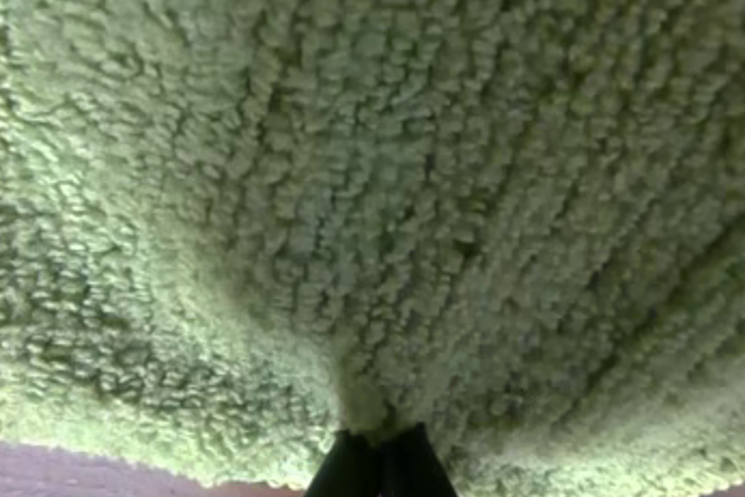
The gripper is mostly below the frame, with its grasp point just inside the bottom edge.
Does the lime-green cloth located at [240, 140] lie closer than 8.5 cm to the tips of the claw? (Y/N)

Y

